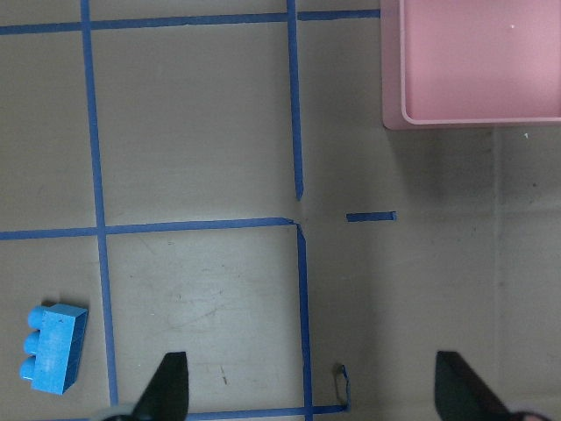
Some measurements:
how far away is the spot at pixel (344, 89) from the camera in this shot 48.4 cm
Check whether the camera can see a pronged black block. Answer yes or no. no
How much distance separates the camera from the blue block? 46.7 cm
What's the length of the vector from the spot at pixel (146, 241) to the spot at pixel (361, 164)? 27.6 cm
